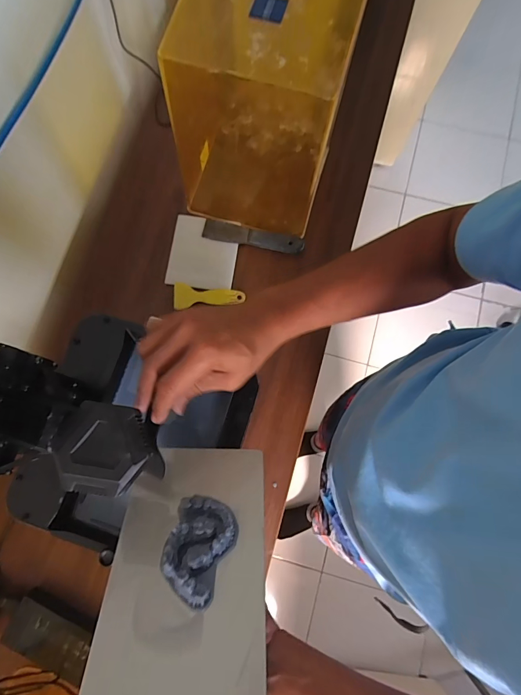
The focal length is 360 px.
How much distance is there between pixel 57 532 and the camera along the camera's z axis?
1.305ft

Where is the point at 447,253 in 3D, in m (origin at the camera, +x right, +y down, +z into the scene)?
(0.193, -0.096, 0.399)

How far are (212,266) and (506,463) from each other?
540mm

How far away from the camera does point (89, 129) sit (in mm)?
646

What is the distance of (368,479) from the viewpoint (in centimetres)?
36.3

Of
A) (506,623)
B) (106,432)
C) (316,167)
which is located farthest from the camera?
(316,167)

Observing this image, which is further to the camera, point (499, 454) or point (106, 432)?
point (106, 432)

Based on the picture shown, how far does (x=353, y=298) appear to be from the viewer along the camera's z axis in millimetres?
391

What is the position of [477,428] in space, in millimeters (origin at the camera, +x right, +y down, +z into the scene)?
(153, 59, 266)

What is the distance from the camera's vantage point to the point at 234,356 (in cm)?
33.1

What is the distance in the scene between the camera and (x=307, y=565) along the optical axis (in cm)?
129.5

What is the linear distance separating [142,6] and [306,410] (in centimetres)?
75.1

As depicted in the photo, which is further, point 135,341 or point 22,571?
point 22,571

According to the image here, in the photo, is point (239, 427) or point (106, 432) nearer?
point (106, 432)

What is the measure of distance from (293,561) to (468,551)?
1224 mm

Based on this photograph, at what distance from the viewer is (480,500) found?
246 millimetres

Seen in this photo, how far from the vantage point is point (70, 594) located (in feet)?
1.693

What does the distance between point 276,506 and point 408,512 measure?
290mm

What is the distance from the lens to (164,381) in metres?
0.316

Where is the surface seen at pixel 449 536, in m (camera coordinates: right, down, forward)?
(0.140, 0.142, 0.273)

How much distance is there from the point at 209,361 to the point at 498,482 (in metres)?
0.224

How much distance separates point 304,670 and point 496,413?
262 millimetres

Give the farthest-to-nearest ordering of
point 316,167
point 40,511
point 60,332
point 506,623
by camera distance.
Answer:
point 60,332 → point 316,167 → point 40,511 → point 506,623
